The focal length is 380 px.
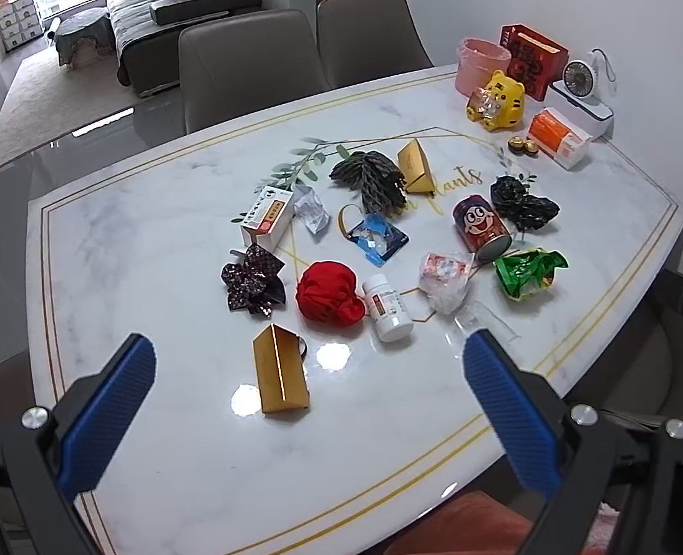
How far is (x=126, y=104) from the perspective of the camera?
2.048 metres

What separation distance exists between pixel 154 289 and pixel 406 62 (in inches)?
44.35

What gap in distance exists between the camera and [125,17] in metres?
2.094

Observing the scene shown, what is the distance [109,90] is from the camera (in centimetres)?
217.5

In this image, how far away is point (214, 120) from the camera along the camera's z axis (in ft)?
2.988

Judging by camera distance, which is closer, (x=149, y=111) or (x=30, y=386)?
(x=30, y=386)

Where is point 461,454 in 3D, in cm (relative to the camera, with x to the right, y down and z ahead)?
(14.1, 20.9, 39.9)

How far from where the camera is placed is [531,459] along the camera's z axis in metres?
0.078

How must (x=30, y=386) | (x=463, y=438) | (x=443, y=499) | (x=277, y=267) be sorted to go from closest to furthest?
(x=443, y=499) < (x=463, y=438) < (x=277, y=267) < (x=30, y=386)

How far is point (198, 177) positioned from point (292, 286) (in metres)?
0.291

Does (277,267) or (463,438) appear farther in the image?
(277,267)

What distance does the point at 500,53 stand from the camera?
77.8cm

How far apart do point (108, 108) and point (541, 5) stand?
2517 mm

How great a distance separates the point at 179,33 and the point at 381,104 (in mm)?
1866

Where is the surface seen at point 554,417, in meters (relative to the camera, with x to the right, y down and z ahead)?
(0.051, 0.035, 0.078)

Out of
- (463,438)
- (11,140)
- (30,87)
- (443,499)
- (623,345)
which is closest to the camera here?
(443,499)

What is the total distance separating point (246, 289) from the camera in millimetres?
478

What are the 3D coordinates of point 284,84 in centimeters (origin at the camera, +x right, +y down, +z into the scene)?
(-15.0, -52.6, 94.6)

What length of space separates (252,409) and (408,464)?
0.190m

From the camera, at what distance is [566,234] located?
59.7 centimetres

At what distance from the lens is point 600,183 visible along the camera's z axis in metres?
0.688

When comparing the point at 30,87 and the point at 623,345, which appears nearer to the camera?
the point at 623,345

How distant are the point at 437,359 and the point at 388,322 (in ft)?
0.278
